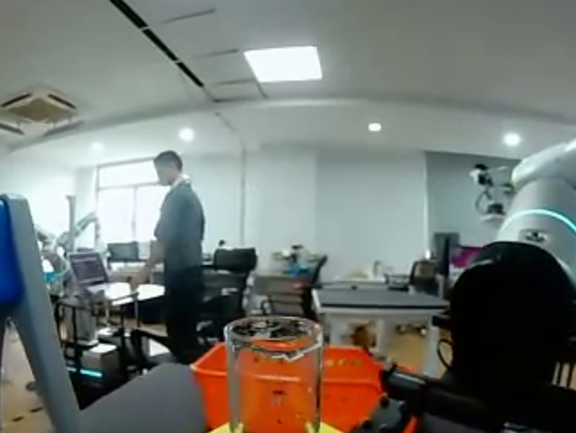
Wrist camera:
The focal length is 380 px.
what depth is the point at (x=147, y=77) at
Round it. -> 129 in
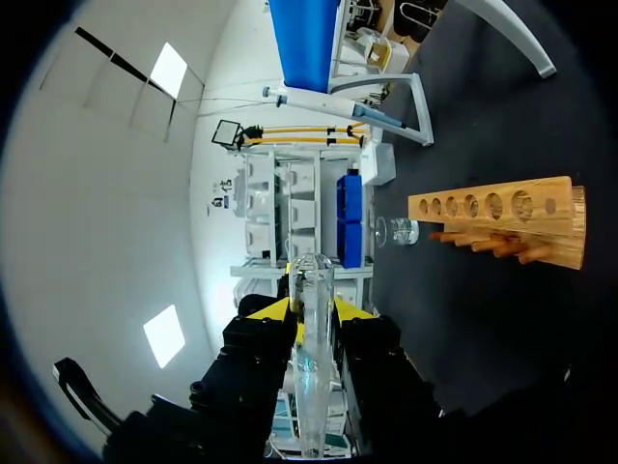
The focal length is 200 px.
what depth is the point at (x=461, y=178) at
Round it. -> 10 in
